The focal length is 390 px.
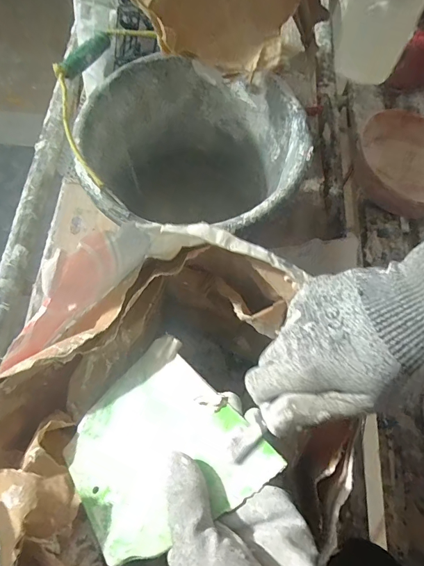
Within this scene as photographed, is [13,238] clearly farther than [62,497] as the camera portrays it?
Yes

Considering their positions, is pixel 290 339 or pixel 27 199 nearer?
pixel 290 339

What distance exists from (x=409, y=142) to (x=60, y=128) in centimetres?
66.1

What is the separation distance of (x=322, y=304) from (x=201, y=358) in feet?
0.952

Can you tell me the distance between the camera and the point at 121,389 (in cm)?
35.5

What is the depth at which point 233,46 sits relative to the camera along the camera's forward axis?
472mm

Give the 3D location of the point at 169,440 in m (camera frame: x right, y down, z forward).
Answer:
(-0.033, 0.122, 0.300)

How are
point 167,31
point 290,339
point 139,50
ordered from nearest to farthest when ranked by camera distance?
point 290,339 < point 167,31 < point 139,50

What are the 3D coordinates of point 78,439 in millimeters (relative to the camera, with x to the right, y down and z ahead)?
(-114, 133, 329)

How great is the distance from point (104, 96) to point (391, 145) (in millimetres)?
552

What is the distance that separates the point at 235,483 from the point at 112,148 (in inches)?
17.60

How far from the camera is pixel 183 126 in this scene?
59.1 cm

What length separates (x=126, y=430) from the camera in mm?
319

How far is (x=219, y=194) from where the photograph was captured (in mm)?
665

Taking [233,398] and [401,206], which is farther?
[401,206]

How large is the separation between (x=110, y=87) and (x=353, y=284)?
0.385m

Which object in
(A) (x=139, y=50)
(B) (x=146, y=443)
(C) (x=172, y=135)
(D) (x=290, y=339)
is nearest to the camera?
(D) (x=290, y=339)

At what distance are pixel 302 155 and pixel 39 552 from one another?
0.430 m

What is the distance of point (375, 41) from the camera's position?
0.437 meters

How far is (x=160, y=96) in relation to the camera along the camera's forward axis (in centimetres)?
54.1

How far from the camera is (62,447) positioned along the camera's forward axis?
13.39 inches

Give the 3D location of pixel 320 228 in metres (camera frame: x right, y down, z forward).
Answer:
(0.185, -0.093, 0.668)

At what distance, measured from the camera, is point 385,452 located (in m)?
0.556
